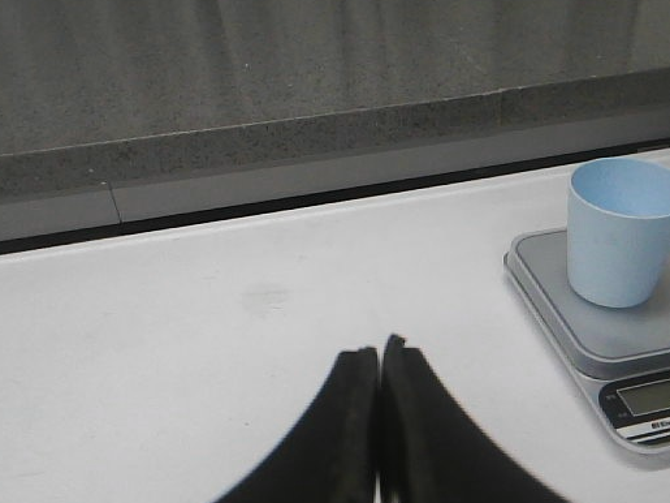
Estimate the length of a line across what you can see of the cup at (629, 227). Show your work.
True span ≈ 10.1 cm
Opposite edges: (626, 306), (632, 159)
Apparent span = sqrt((632 - 626)^2 + (306 - 159)^2) = 147 px
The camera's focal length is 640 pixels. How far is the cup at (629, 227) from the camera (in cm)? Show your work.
Distance from the camera = focal length * true span / apparent span = 640 * 10.1 / 147 = 44.0 cm
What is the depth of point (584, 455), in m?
0.390
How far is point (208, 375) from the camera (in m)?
0.456
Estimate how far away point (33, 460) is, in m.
0.403
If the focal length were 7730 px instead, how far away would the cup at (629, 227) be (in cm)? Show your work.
Distance from the camera = focal length * true span / apparent span = 7730 * 10.1 / 147 = 531.1 cm
